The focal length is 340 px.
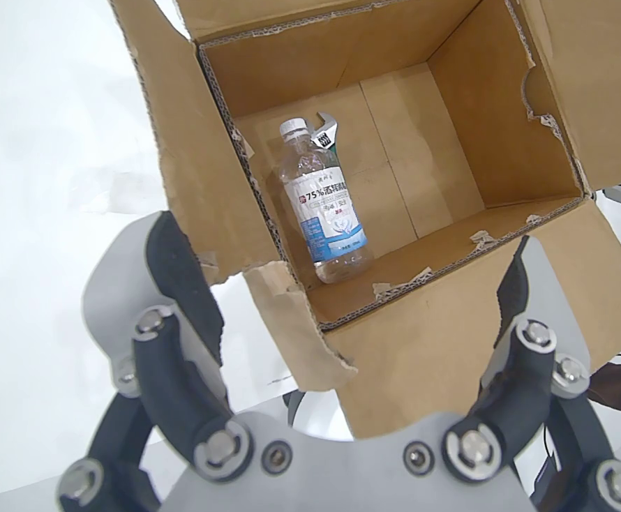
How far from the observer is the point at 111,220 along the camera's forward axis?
379 millimetres

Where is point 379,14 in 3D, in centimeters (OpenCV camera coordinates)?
(6.0, -21.3, 26.6)

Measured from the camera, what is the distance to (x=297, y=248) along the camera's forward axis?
0.404 metres

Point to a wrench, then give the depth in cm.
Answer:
(325, 131), 39.3 cm

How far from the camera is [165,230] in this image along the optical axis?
10.2 centimetres

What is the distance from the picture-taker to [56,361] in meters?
0.377

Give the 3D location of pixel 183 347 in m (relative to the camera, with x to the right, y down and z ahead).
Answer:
(-0.030, 0.022, 0.086)

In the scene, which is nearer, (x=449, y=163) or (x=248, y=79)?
(x=248, y=79)

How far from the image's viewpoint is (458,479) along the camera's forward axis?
5.5 cm

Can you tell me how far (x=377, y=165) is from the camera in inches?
16.51

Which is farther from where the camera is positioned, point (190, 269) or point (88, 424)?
point (88, 424)

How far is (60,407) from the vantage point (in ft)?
1.242

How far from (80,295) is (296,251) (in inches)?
9.20

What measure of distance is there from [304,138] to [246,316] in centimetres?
21.5

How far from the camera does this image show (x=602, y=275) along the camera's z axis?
0.846 feet

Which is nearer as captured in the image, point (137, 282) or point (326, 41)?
point (137, 282)

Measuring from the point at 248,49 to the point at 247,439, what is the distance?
11.11 inches

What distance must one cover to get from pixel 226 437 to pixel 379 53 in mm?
392
